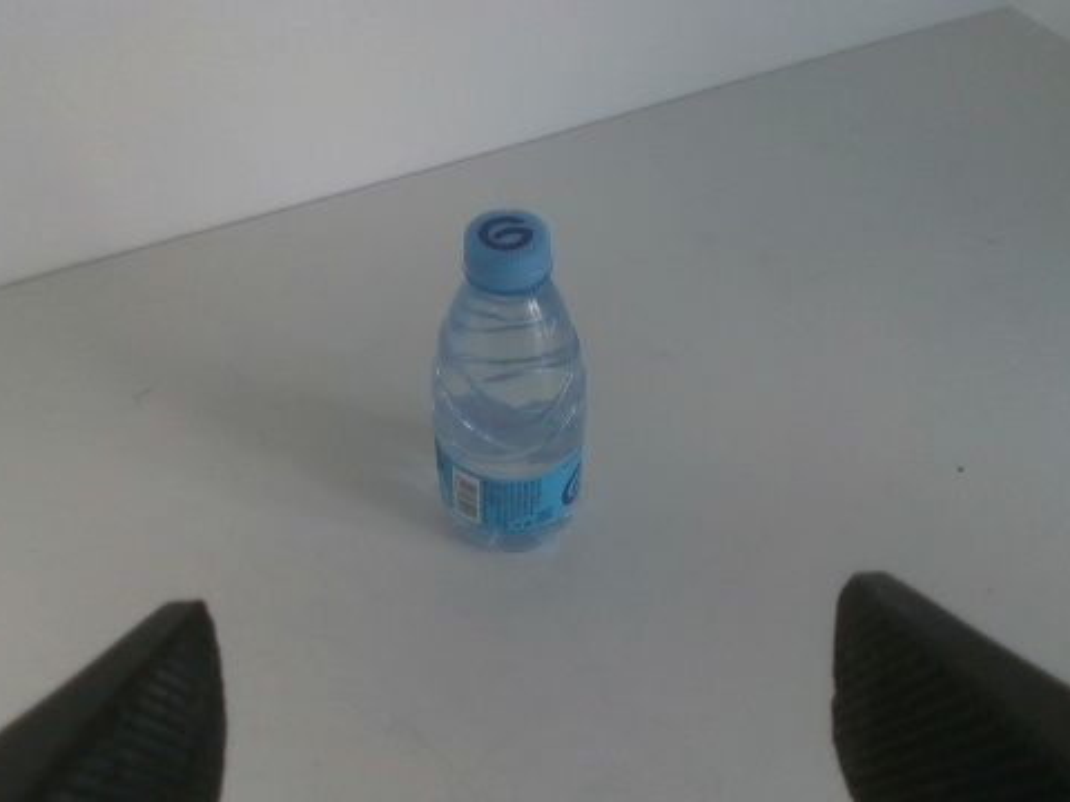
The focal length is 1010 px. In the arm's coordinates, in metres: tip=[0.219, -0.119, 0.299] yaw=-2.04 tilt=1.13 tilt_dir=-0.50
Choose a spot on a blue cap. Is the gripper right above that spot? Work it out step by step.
Blue cap: at (509, 235)
Where the gripper would land: below the picture
Offset right in the picture ~ 0.005 m
Offset up in the picture ~ 0.230 m
Picture right, in the arm's axes = (cos(yaw), sin(yaw)) = (cos(-2.04), sin(-2.04)) = (-0.452, -0.892)
Picture up, in the arm's axes = (-sin(yaw), cos(yaw)) = (0.892, -0.452)
Move = offset right * picture right + offset up * picture up = 0.005 * (-0.452, -0.892) + 0.230 * (0.892, -0.452) = (0.203, -0.108) m
Target = tip + move = (0.219, -0.119) + (0.203, -0.108) = (0.422, -0.227) m
Distance to move = sqrt(0.203**2 + (-0.108)**2) = 0.230 m
Lined up (within 0.02 m)? 0.230 >= 0.02, so no
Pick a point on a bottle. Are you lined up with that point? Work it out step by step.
Bottle: at (509, 370)
Where the gripper would land: below the picture
Offset right in the picture ~ 0.006 m
Offset up in the picture ~ 0.213 m
Picture right, in the arm's axes = (cos(yaw), sin(yaw)) = (cos(-2.04), sin(-2.04)) = (-0.452, -0.892)
Picture up, in the arm's axes = (-sin(yaw), cos(yaw)) = (0.892, -0.452)
Move = offset right * picture right + offset up * picture up = 0.006 * (-0.452, -0.892) + 0.213 * (0.892, -0.452) = (0.187, -0.102) m
Target = tip + move = (0.219, -0.119) + (0.187, -0.102) = (0.406, -0.221) m
Distance to move = sqrt(0.187**2 + (-0.102)**2) = 0.213 m
Lined up (within 0.02 m)? 0.213 >= 0.02, so no
